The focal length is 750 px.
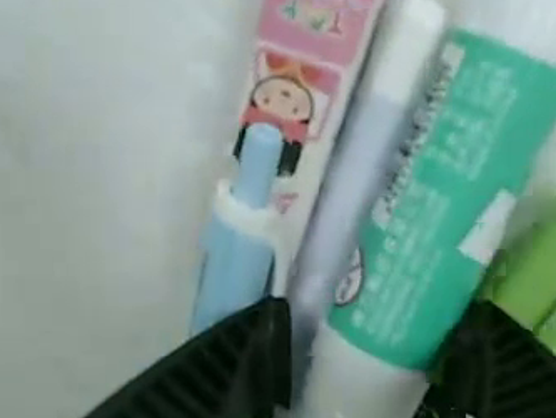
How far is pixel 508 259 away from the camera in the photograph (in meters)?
0.127

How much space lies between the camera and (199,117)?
0.128m

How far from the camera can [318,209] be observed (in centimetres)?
12.6

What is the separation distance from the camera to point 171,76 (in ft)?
0.416

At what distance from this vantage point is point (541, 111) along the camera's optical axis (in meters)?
0.108

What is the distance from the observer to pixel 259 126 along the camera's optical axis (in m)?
0.122

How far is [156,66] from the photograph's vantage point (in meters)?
0.127

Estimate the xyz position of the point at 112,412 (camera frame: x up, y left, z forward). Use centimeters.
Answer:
(-2.7, 2.2, 10.2)

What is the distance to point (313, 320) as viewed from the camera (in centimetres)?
13.2

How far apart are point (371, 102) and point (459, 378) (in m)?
0.046

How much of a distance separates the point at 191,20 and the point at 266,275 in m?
0.043

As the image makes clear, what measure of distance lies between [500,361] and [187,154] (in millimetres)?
62

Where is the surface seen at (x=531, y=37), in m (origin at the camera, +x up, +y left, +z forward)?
(0.024, -0.036, 0.104)

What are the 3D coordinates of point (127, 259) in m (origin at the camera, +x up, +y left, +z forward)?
(-0.009, 0.027, 0.140)

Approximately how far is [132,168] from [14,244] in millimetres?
29

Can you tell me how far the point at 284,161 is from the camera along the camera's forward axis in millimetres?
123

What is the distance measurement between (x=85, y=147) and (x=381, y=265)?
0.056m
